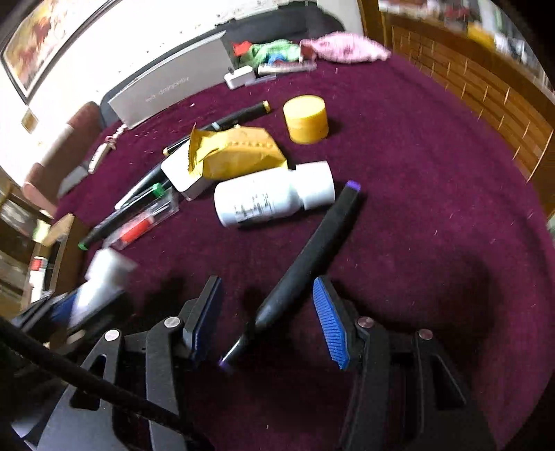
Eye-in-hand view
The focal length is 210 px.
**Tell me the distance between the camera and pixel x=257, y=60.
[A] 47.4 cm [B] 33.7 cm**
B

**How far do you reckon the yellow packet at x=236, y=153 is from the yellow jar at x=306, y=119?
[A] 6.7 cm [B] 3.2 cm [C] 13.9 cm [D] 1.5 cm**
A

**What's the camera depth reading for pixel x=253, y=57?
[A] 21.7 cm [B] 60.0 cm [C] 99.6 cm [D] 36.1 cm**
D

**Farther one, pixel x=374, y=79 or the yellow packet at x=236, y=153?
[A] the yellow packet at x=236, y=153 [B] pixel x=374, y=79**
B

**Report the depth value at the yellow jar at x=306, y=119.
[A] 7.4 cm [B] 10.9 cm [C] 16.0 cm [D] 23.4 cm**
C

